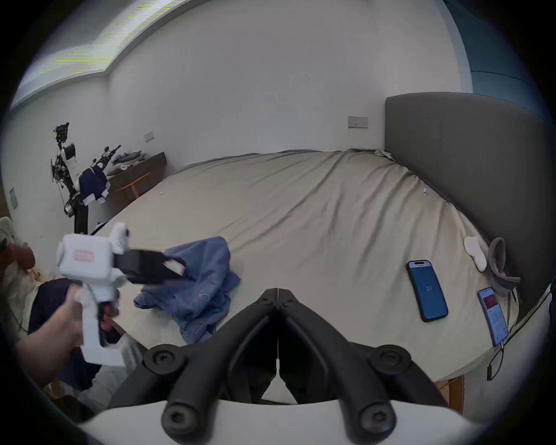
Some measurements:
Report the depth value at the point at column 319, row 153.
1: 5.312 metres 2: 1.221 metres 3: 2.546 metres
2

Measure the straight-line distance from the point at column 377, row 227 to the point at column 281, row 80.
1: 1.321 metres 2: 0.723 metres
1

The point at column 177, row 128 — depth?
1: 1.335 metres 2: 0.244 metres 3: 0.757 metres 4: 0.429 metres
1

distance from camera to the point at column 334, row 94?
1: 1.008 metres 2: 0.482 metres 3: 0.231 metres 4: 0.111 metres
1

The point at column 281, row 80 vs the point at column 180, row 327, which is nearer the lens?
1: the point at column 281, row 80 2: the point at column 180, row 327
2

At what distance from the camera does the point at column 358, row 251 appear?
1: 0.364 metres 2: 1.545 metres 3: 3.181 metres 4: 0.750 metres
1

how far the point at column 334, row 94 from the point at column 319, row 153
1: 0.268 metres 2: 0.529 metres
2

In three-dimensional space, how far apart are the point at column 180, row 327 and the point at column 177, row 128?
1: 1.836 metres 2: 3.417 metres 3: 6.360 metres 4: 11.835 metres
1

